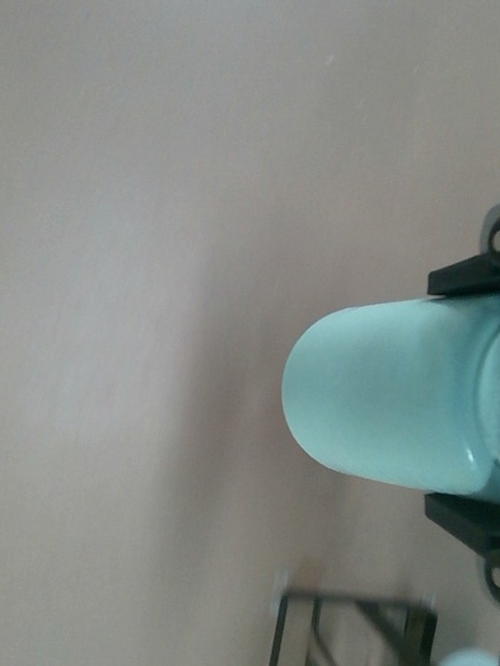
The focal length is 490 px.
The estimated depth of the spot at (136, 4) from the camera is 38 cm.
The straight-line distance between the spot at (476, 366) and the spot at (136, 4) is 39 cm.
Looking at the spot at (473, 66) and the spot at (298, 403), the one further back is the spot at (473, 66).
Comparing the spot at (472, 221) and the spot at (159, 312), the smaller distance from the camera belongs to the spot at (159, 312).
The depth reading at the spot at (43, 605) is 33 cm.
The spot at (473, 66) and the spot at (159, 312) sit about 36 cm from each other.
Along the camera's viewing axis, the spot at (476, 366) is 12 cm out.
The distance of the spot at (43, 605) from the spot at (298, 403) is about 27 cm.
